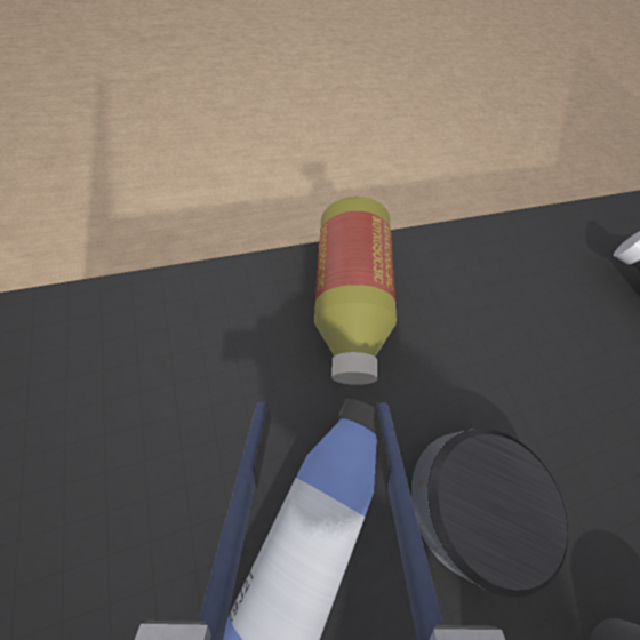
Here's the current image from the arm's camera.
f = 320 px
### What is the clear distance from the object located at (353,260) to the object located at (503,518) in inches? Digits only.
2.2

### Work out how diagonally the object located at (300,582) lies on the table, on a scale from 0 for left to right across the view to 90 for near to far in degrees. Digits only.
63

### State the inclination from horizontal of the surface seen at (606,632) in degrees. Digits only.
86

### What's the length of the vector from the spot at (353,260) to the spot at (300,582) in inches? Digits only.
7.1

